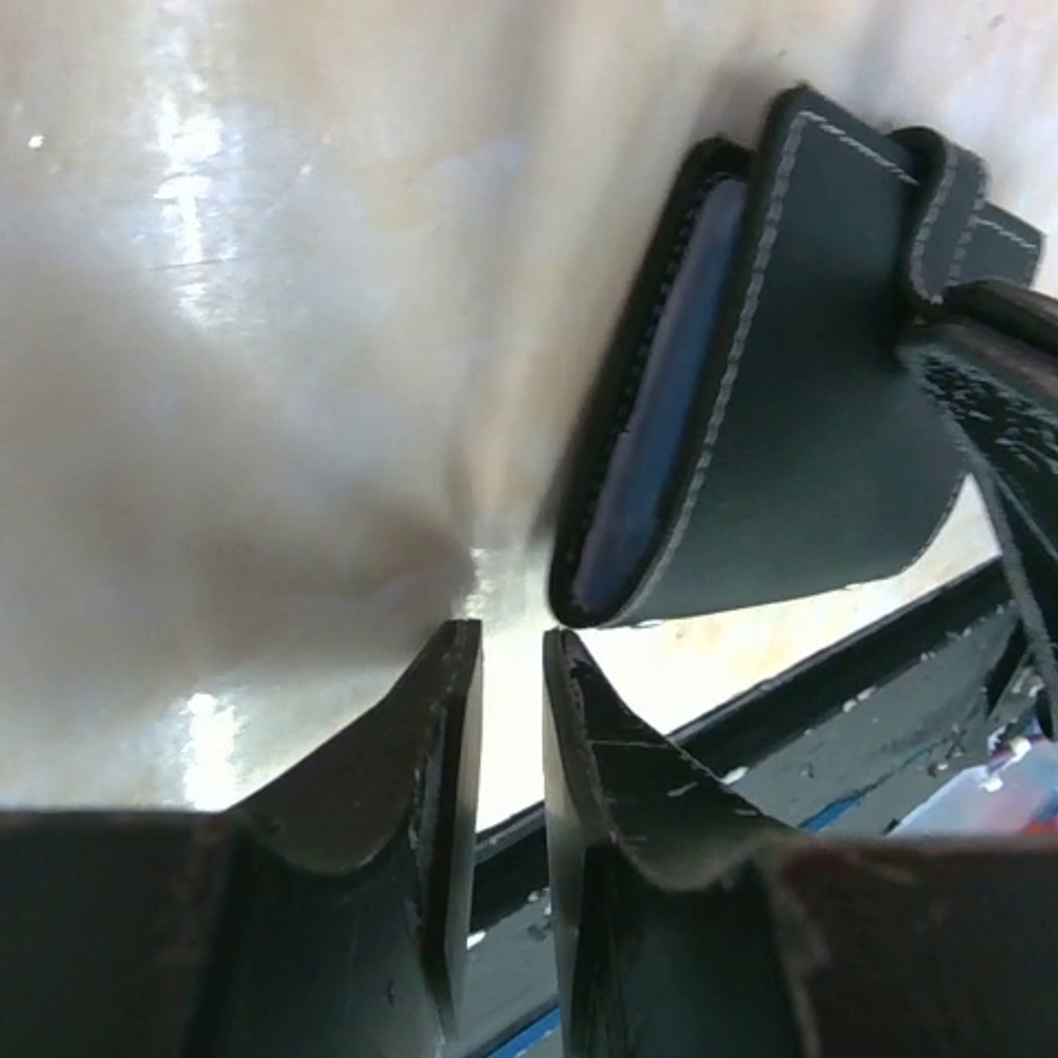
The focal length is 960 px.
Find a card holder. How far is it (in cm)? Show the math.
Position in the image: (765, 474)
Edge pixels: (715, 611), (882, 135)
Apparent size = sqrt((882 - 715)^2 + (611 - 135)^2) = 504 px
Real size: about 7.7 cm
Distance = focal length * real size / apparent size = 960 * 7.7 / 504 = 14.7 cm
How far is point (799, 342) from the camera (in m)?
0.140
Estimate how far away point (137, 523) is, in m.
0.103
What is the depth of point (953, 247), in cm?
15.4
